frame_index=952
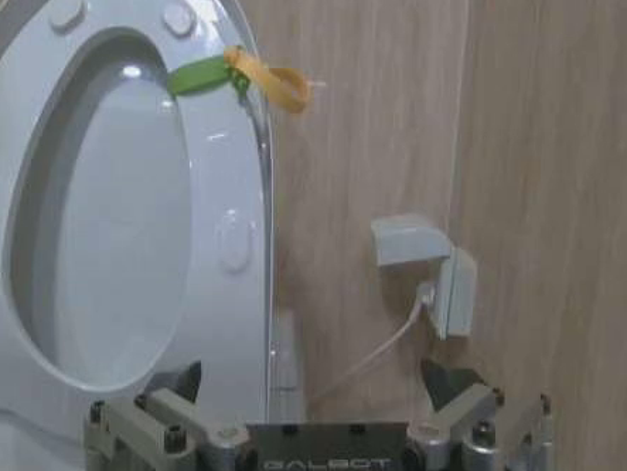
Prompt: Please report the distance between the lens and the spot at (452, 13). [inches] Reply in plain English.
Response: The camera is 31.1 in from the spot at (452, 13).

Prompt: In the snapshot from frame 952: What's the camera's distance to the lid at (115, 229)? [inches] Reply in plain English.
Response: Somewhere near 21.5 in.

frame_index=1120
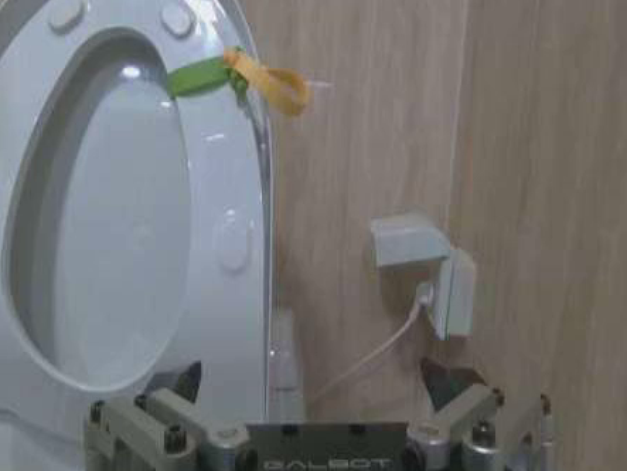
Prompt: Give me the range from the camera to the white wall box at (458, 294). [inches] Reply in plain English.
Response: Roughly 27.4 in from the viewpoint.

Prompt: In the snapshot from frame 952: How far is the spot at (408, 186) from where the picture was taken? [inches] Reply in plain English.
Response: Close to 32.6 in.

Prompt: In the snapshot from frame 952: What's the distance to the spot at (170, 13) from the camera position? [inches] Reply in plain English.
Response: Roughly 20.1 in from the viewpoint.

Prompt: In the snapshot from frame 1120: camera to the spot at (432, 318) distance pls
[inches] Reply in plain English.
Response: The spot at (432, 318) sits about 29.0 in away.

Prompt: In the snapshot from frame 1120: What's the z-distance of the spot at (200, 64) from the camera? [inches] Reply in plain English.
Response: Roughly 19.6 in from the viewpoint.

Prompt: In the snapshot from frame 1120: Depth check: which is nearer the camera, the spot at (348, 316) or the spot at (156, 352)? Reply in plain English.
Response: The spot at (156, 352) is in front.

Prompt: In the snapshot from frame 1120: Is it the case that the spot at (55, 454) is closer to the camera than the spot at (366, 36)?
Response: Yes

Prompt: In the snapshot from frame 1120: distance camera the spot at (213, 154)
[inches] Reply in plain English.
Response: Roughly 19.4 in from the viewpoint.

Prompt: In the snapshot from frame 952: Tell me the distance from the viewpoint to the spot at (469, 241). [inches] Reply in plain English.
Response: Roughly 29.0 in from the viewpoint.

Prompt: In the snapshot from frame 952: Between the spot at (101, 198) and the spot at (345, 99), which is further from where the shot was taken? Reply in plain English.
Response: I think the spot at (345, 99).

